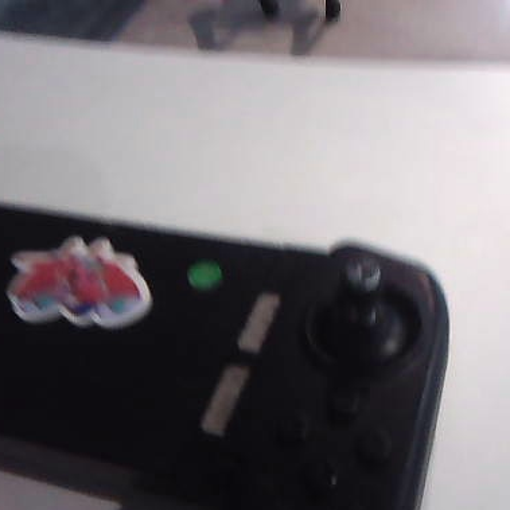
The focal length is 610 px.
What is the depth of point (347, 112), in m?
0.271
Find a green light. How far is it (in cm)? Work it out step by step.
Pixel: (205, 275)
Edge pixels: (187, 275), (221, 275)
Apparent span = 221 - 187 = 34 px
Actual span ≈ 1.0 cm
Distance = focal length × actual span / apparent span = 610 × 1.0 / 34 = 17.9 cm
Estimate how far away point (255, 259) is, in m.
0.186
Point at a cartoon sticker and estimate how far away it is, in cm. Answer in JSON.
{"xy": [82, 283], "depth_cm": 18.6}
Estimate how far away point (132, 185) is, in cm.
25.8
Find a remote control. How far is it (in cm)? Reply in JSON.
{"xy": [265, 380], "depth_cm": 14.8}
